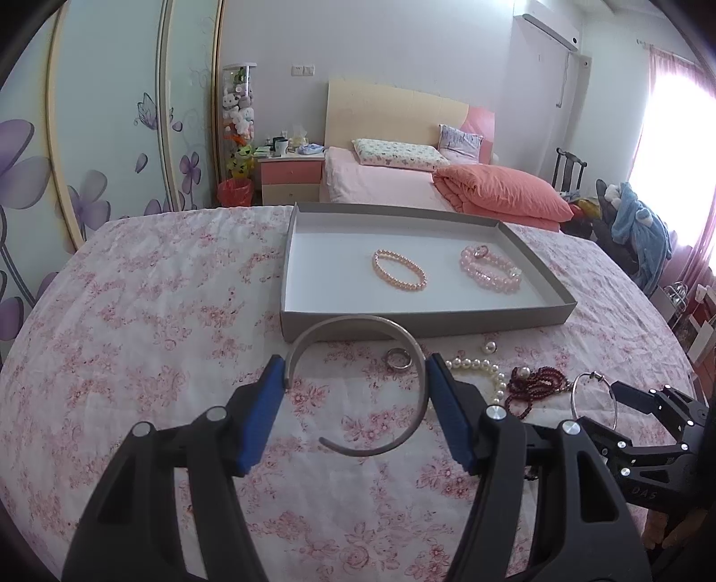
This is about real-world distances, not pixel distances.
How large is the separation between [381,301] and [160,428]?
227 mm

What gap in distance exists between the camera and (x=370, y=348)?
0.23 m

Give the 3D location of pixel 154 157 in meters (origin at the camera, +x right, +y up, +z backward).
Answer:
(-1.006, 0.671, -0.966)

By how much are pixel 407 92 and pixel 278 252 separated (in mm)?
2127

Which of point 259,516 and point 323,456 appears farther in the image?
point 323,456

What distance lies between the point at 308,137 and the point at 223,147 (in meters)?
0.67

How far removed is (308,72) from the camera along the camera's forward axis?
156.4 cm

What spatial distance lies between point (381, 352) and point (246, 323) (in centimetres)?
12.0

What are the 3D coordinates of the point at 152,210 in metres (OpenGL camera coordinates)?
(-1.013, 0.407, -1.043)

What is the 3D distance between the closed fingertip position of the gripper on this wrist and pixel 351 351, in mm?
93

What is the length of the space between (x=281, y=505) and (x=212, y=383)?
0.10 m

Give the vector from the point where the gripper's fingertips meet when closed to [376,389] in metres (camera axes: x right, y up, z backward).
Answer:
(0.014, -0.038, -0.066)

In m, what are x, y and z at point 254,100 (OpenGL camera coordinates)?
(-0.788, 1.468, -1.628)

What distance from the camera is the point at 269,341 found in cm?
21.9

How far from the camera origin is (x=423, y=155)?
5.723ft

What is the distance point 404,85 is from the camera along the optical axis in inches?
67.61

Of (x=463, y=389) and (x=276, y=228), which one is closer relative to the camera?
(x=463, y=389)

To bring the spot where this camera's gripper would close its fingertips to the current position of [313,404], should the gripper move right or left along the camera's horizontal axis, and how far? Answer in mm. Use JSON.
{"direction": "left", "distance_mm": 31}

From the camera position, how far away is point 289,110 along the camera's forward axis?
1742 mm

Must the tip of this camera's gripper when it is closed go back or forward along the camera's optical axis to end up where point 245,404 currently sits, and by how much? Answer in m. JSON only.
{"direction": "back", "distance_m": 0.052}

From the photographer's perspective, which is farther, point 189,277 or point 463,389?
point 189,277

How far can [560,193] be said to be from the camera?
1.91 m

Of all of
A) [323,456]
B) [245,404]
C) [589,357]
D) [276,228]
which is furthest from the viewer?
[276,228]

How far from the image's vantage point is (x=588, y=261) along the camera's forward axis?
0.43m

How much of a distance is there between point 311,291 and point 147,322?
0.568 ft

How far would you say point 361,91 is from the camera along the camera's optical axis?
5.503 feet

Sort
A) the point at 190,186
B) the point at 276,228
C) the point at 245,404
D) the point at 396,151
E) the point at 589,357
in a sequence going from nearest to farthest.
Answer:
the point at 245,404 < the point at 589,357 < the point at 276,228 < the point at 190,186 < the point at 396,151
